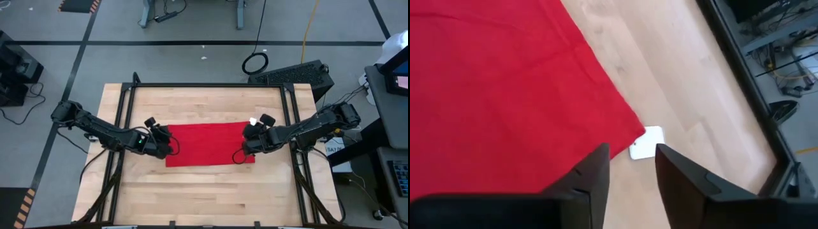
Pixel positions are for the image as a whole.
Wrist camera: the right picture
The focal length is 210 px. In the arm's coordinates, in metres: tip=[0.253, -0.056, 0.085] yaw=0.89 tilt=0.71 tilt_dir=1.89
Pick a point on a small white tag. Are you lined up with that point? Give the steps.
Small white tag: pixel (646, 143)
Going straight down, the gripper lands at: (581, 155)
Offset right in the picture ≈ 0.078 m
Offset up in the picture ≈ 0.015 m
Picture right, in the arm's axes = (cos(yaw), sin(yaw)) = (cos(0.89), sin(0.89)) = (0.629, 0.777)
Picture up, in the arm's axes = (-sin(yaw), cos(yaw)) = (-0.777, 0.629)
Move = offset right × picture right + offset up × picture up = 0.078 × (0.629, 0.777) + 0.015 × (-0.777, 0.629) = (0.037, 0.070) m
New position = tip + move = (0.253, -0.056) + (0.037, 0.070) = (0.290, 0.014) m
Distance to move = √(0.037² + 0.070²) = 0.079 m
Lined up (within 0.02 m)? 0.079 ≥ 0.02, so no
